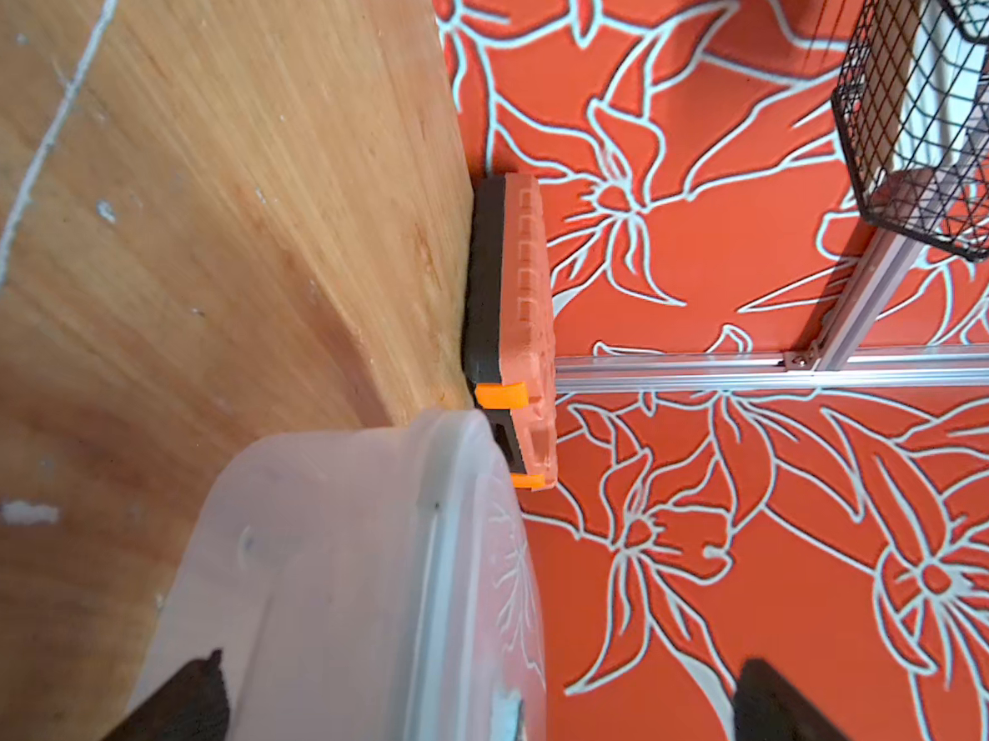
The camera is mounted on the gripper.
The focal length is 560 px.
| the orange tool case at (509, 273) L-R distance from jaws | right: 3.0cm |
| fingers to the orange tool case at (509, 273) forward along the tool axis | 35.5cm |
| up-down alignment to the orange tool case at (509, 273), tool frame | down: 4.5cm |
